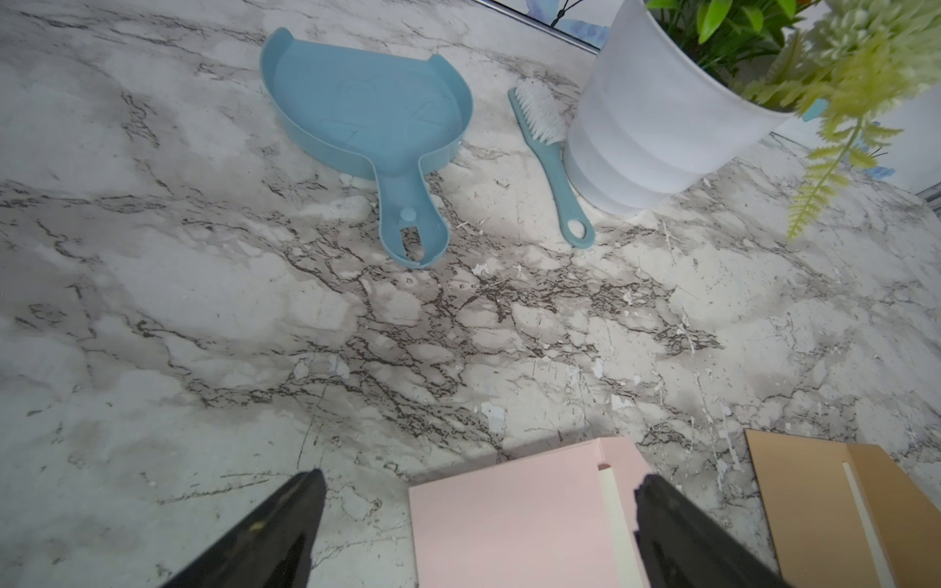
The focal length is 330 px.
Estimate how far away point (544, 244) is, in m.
0.250
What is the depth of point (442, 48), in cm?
30.4
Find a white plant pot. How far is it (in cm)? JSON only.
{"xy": [661, 125], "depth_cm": 19.6}
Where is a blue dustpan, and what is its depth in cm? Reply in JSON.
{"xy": [374, 111], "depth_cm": 23.6}
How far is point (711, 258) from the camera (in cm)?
30.6
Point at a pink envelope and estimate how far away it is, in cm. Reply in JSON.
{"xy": [511, 525], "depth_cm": 16.9}
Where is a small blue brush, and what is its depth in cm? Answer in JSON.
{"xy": [531, 96], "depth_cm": 29.5}
